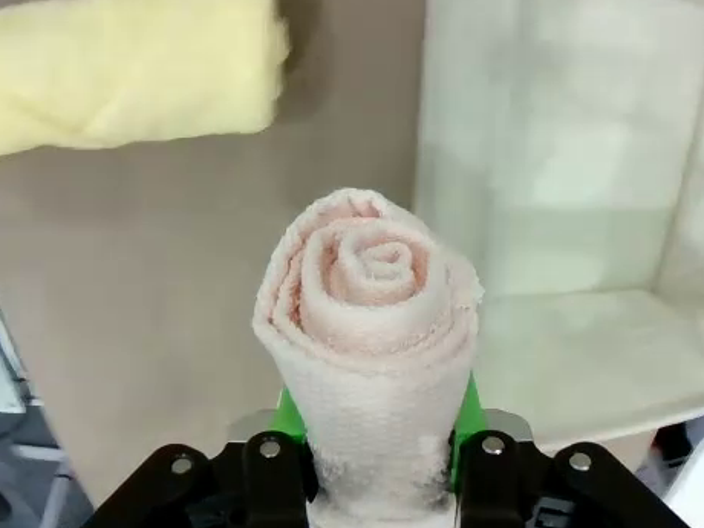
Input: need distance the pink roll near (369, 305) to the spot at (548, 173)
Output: Approx. 0.28 m
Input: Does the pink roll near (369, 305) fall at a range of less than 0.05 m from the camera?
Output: No
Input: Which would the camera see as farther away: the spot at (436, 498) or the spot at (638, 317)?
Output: The spot at (638, 317)
